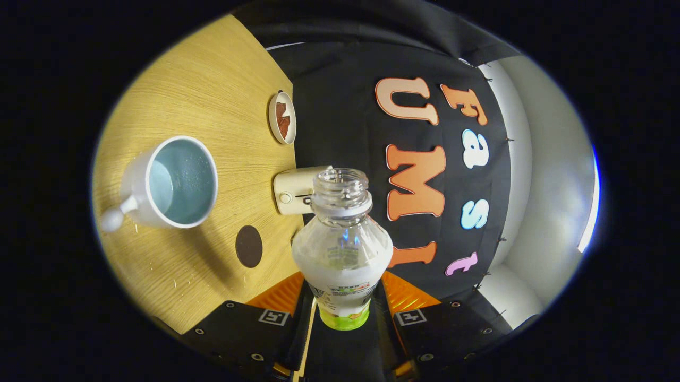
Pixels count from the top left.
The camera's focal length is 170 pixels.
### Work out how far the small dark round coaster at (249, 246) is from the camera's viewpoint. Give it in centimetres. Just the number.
29.6

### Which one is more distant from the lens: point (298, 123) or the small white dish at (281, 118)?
point (298, 123)

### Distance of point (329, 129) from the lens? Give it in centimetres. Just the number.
70.4

